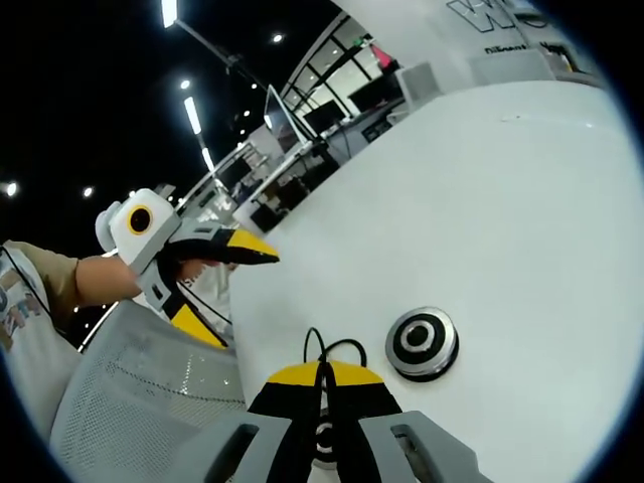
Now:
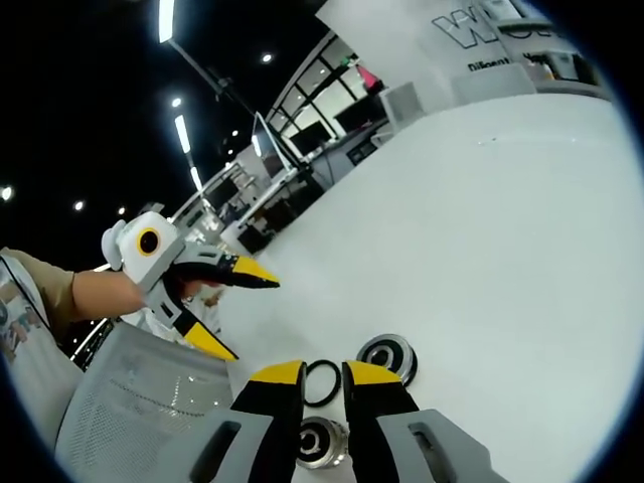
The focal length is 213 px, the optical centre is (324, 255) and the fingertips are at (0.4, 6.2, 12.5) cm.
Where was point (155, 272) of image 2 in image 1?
[148, 252]
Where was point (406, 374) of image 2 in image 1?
[447, 358]
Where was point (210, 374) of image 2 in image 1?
[219, 354]
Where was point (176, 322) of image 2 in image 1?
[165, 304]
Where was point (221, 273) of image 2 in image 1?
[216, 248]
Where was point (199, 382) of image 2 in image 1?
[210, 362]
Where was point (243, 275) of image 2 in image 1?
[238, 249]
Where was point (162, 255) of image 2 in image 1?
[155, 233]
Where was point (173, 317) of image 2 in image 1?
[162, 299]
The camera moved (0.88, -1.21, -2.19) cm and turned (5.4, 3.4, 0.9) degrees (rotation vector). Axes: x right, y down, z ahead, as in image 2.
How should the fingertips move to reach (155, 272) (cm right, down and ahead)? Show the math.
In image 1: (148, 252)
Lens distortion: too large to triangulate
Depth by eye ~ 16.9 cm
Right of the camera ~ -17.5 cm
Down from the camera ~ 1.8 cm
From the fingertips = (right, down, depth) - fingertips = (-17.5, 1.8, 16.9) - (0.4, 6.2, 12.5) = (-17.9, -4.4, 4.4) cm
Between the fingers? no
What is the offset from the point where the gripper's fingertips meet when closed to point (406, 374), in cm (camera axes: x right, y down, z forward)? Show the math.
In image 1: (447, 358)
Lens distortion: too large to triangulate
Depth by eye ~ 11.2 cm
Right of the camera ~ 5.1 cm
Down from the camera ~ 7.5 cm
From the fingertips = (right, down, depth) - fingertips = (5.1, 7.5, 11.2) - (0.4, 6.2, 12.5) = (4.7, 1.3, -1.3) cm
Between the fingers? maybe
